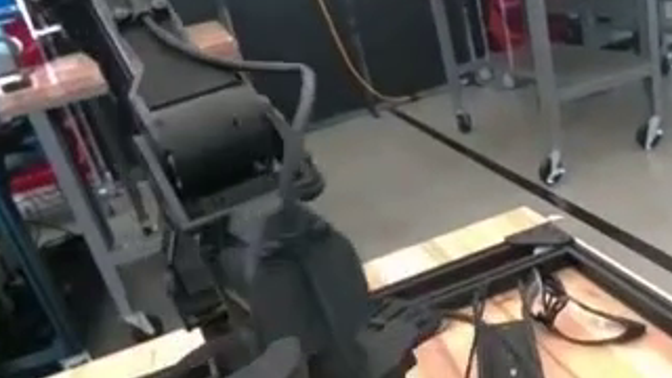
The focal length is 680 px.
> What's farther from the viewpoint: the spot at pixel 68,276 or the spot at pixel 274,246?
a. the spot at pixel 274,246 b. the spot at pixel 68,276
b.
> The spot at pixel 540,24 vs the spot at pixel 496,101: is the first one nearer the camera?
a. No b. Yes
b.
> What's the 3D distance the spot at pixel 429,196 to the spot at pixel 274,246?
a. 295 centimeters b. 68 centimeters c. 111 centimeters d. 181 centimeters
a.
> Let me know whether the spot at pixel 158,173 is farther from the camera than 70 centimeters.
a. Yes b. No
b.
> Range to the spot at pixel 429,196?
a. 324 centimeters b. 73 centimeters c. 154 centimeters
a.
